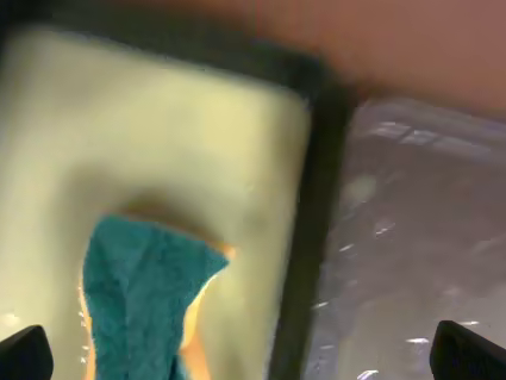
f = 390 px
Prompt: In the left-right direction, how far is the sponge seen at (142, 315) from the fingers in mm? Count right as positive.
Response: -45

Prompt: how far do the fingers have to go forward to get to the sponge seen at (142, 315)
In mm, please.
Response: 66

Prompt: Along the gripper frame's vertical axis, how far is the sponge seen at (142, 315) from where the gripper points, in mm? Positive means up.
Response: -49

